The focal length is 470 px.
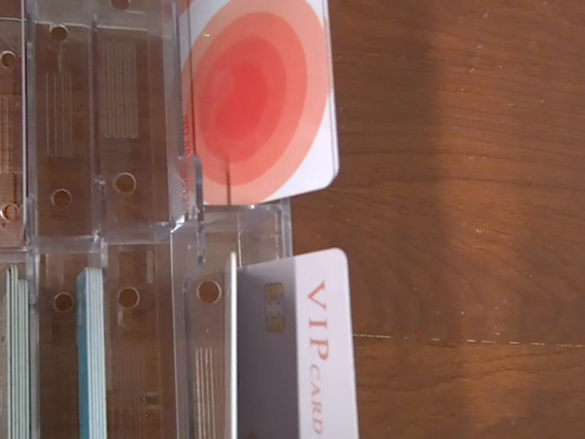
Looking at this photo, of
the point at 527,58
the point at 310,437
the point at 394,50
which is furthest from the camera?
the point at 527,58

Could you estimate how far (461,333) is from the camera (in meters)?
0.240

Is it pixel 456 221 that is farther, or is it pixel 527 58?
pixel 527 58

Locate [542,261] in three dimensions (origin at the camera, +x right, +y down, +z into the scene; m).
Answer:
(0.126, 0.021, 0.260)

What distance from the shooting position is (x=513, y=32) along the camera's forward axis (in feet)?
0.914

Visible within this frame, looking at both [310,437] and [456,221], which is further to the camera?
[456,221]

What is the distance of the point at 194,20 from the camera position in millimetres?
140

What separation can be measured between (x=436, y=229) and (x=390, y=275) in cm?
3.3

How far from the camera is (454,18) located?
269 mm

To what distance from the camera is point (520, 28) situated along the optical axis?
0.280 meters

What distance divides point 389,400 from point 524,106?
162 mm

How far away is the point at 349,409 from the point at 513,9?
0.837 ft

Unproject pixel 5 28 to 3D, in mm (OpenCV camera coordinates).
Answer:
(-127, -78, 200)

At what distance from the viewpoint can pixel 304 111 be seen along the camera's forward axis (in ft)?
0.377

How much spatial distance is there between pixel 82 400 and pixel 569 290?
0.244 metres

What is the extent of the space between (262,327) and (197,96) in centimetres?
6.4

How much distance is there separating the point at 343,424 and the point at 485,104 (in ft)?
0.701

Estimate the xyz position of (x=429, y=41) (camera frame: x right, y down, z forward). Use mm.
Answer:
(68, -84, 262)

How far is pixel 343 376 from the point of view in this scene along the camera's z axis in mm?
96

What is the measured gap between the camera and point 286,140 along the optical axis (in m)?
0.117

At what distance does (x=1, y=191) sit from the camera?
0.617ft

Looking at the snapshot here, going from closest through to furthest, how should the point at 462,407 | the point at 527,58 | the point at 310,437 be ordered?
the point at 310,437
the point at 462,407
the point at 527,58

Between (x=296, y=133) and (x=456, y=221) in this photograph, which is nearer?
(x=296, y=133)
